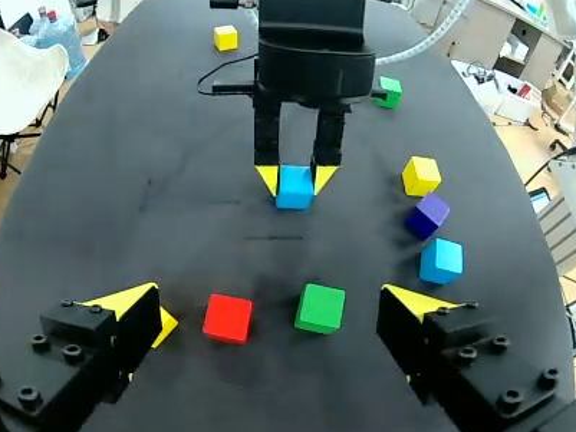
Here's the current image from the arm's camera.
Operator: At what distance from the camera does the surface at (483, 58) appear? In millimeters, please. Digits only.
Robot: 1564
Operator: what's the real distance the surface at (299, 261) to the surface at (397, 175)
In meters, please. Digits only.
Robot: 0.154
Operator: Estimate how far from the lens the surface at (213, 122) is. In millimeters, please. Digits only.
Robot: 335
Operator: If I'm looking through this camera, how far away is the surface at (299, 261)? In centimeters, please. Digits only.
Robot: 26.3
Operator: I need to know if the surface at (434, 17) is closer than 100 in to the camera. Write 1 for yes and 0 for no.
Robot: 1
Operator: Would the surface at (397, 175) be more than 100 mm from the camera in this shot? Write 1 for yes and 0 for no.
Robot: 1
